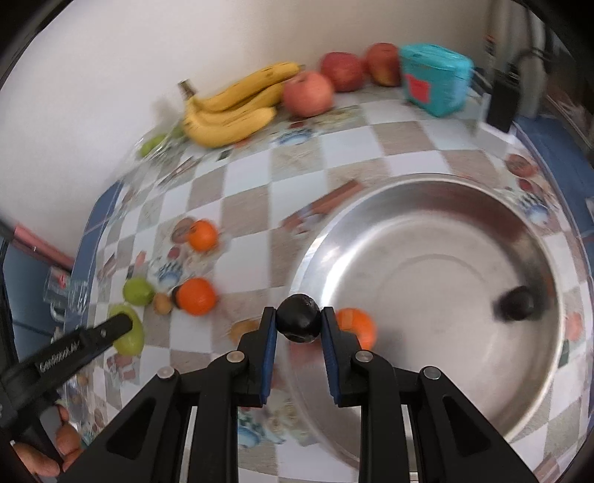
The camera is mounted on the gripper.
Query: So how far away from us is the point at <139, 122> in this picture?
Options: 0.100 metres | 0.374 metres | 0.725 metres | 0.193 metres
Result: 0.374 metres
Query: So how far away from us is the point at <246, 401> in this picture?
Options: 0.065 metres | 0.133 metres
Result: 0.065 metres
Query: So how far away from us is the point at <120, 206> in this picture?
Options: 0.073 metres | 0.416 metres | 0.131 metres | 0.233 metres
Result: 0.416 metres
